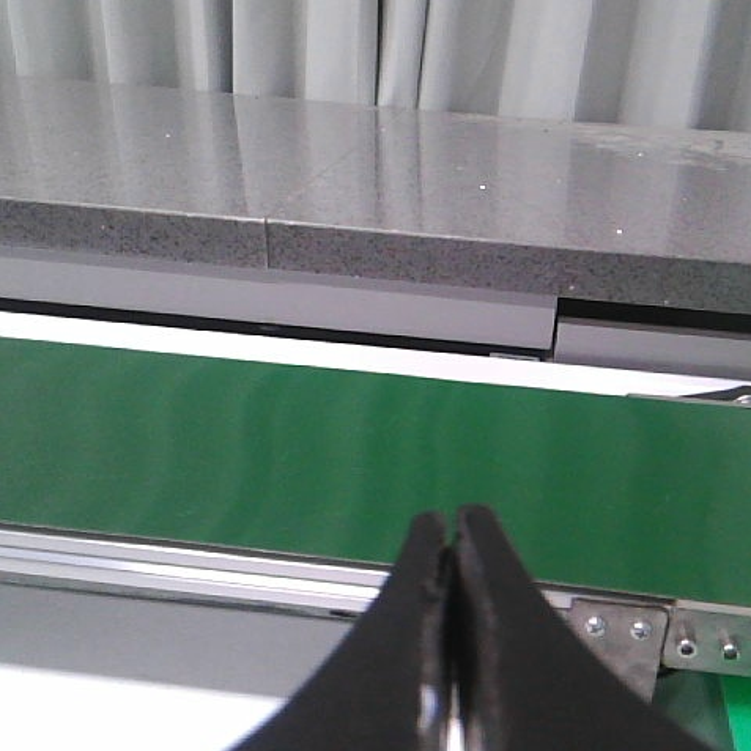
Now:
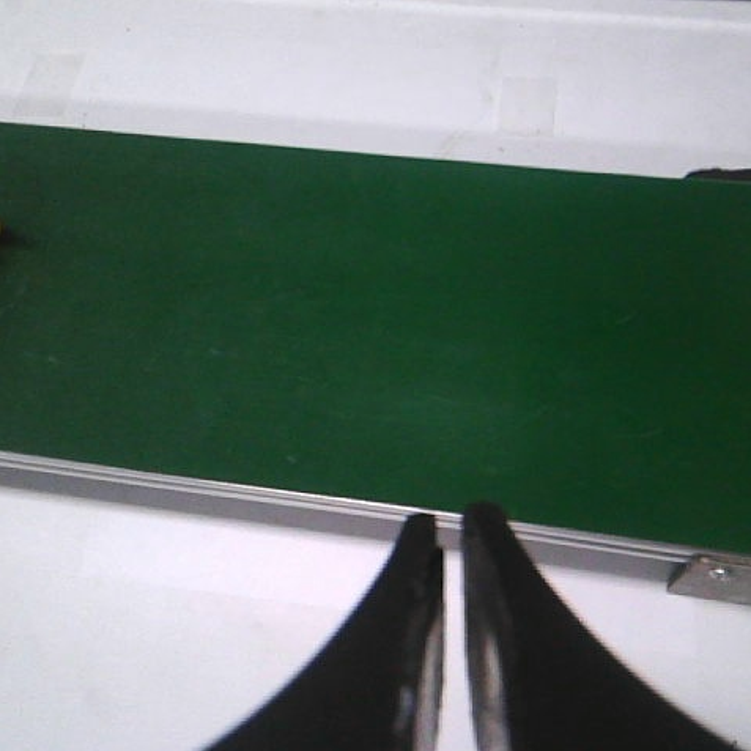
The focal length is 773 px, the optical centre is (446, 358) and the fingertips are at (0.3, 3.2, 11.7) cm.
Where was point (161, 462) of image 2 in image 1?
[50, 520]
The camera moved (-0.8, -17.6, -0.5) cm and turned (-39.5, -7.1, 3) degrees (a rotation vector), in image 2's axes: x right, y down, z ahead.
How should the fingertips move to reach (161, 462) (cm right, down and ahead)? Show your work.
Match in image 1: (50, 520)
Lens distortion: small
With the camera's turn undone = (50, 520) rotated by (39.5, 7.1, -3) degrees = (131, -20)
Parallax in y = -20 − 462 = -482 px
Pixels from centre = -20 − 358 = -378 px
Depth = (focal length × move down − pixels from centre × move ahead) / parallax = (773 × (-17.6) − (-378) × (-0.5)) / (-482) = (-13604.8 − 189) / (-482) = -13793.8 / (-482) = 28.6 cm
Right of the camera = (x − centre x) × depth / focal length = (161 − 446) × 28.6 / 773 = -10.5 cm
Down from the camera = (y − centre y) × depth / focal length = (462 − 358) × 28.6 / 773 = 3.8 cm
Offset = (right, down, depth) − fingertips = (-10.5, 3.8, 28.6) − (0.3, 3.2, 11.7) = (-10.8, 0.6, 16.9) cm
If I closed now, would that point be between the fingertips? no
